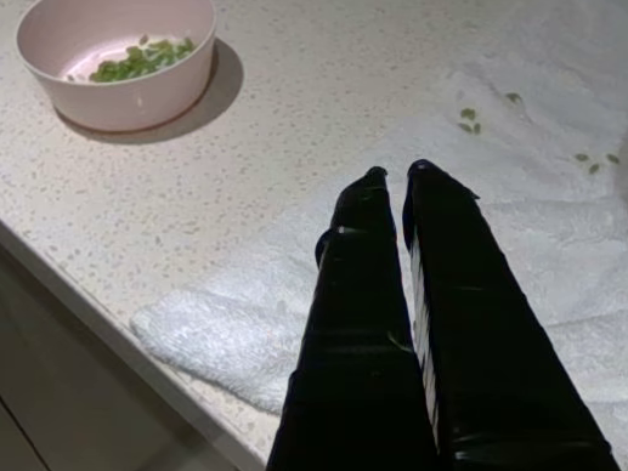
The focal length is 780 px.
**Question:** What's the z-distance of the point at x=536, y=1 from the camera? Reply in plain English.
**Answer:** The point at x=536, y=1 has a depth from the camera of 54.3 cm.

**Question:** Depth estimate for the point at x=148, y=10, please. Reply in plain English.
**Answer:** In camera coordinates, the point at x=148, y=10 has a depth of 52.1 cm.

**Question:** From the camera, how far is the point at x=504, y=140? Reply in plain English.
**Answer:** The range from the camera to the point at x=504, y=140 is 45.0 cm.

